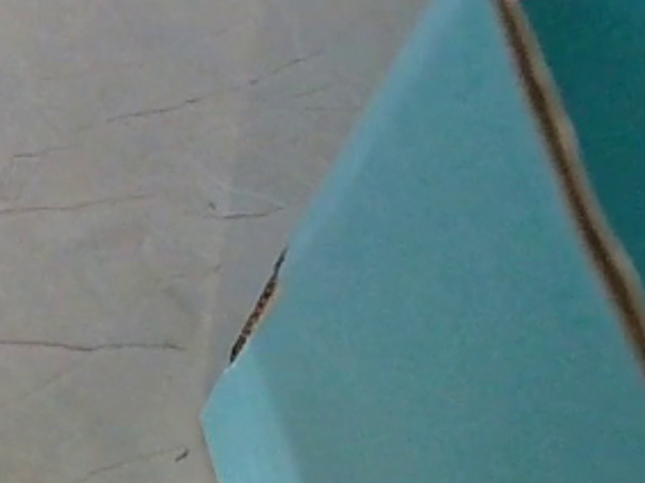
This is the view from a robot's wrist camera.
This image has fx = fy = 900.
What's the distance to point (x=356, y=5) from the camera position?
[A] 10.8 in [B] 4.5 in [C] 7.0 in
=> [C] 7.0 in
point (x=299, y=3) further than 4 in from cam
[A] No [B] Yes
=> [B] Yes
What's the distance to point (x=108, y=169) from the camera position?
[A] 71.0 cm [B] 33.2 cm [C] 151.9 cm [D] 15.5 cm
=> [D] 15.5 cm
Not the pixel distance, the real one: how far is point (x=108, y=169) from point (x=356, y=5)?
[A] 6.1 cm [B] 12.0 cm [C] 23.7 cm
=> [A] 6.1 cm
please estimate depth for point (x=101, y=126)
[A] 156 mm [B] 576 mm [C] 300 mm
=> [A] 156 mm
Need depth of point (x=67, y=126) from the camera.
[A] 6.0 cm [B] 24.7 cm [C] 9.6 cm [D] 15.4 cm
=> [D] 15.4 cm
